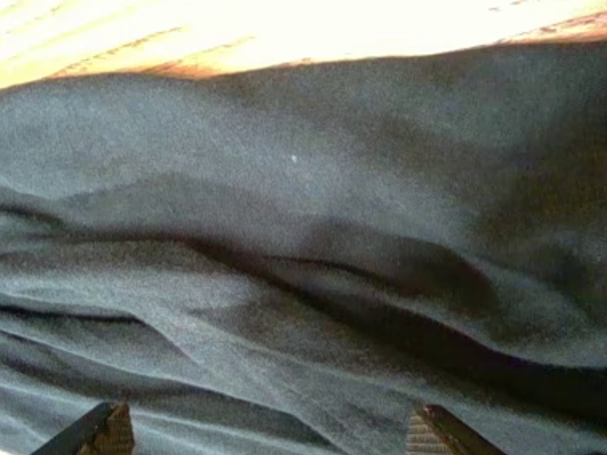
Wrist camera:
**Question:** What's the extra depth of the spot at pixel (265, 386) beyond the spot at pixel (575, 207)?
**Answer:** ~3.9 centimetres.

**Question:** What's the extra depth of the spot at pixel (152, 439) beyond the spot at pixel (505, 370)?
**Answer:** ~5.8 centimetres.

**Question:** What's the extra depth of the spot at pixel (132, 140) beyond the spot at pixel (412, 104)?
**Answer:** ~2.7 centimetres.

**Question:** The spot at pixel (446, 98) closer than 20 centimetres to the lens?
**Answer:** Yes.

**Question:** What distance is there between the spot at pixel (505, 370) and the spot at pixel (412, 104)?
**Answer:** ~6.1 centimetres.

